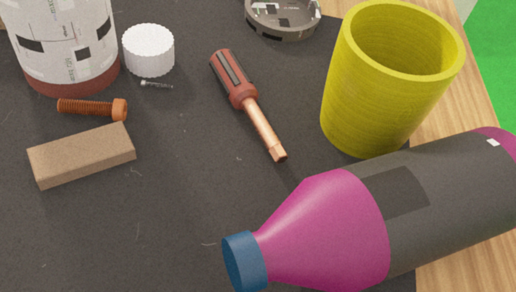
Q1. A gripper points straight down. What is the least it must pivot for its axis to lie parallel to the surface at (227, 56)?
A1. 82°

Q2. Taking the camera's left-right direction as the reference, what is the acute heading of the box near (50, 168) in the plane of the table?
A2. 29°

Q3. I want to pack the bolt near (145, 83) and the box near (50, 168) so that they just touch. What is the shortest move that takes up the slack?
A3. 4.2 cm

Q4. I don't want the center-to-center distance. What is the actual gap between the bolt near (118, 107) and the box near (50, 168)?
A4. 0.4 cm

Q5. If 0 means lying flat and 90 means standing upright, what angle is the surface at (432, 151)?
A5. 29°

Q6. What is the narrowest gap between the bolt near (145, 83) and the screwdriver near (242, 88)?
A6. 3.1 cm

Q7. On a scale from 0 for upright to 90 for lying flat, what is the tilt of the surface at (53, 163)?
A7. 90°

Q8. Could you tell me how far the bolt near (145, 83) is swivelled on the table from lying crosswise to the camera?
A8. 4°

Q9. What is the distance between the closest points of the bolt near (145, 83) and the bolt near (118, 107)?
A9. 2.4 cm

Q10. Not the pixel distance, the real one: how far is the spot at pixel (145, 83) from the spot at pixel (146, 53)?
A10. 2.2 cm

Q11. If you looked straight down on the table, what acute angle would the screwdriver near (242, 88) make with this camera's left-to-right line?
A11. 64°

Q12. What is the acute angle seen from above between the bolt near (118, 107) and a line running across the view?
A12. 0°

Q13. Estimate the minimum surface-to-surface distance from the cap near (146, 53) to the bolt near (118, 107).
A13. 3.4 cm

